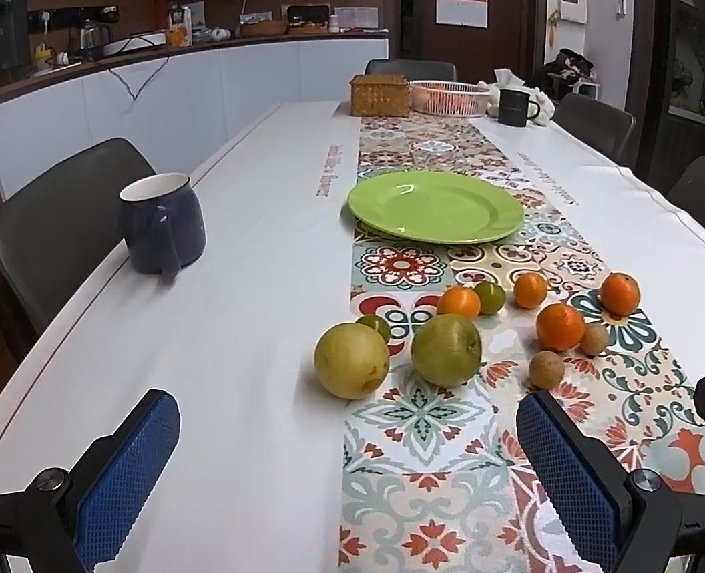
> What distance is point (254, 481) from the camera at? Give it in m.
I'd estimate 0.212 m.
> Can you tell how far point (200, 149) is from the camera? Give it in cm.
It's roughly 171.3 cm from the lens.
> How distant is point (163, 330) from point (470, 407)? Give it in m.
It comes to 0.250 m.
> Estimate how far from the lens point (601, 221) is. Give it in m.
It's 0.497 m away.
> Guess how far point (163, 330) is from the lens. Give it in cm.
32.1 cm, roughly.
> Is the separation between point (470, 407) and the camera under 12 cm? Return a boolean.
false
